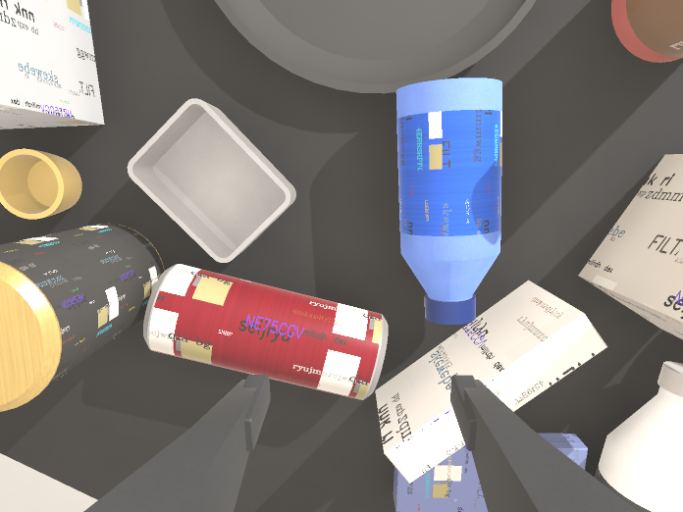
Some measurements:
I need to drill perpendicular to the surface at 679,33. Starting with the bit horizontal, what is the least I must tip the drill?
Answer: 0 deg
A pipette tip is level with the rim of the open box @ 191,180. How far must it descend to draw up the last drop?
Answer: 2.9 centimetres
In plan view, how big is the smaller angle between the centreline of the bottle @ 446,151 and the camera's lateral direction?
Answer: 87 deg
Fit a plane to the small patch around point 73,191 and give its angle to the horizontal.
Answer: 83 deg
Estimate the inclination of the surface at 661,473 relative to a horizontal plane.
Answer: 45 deg
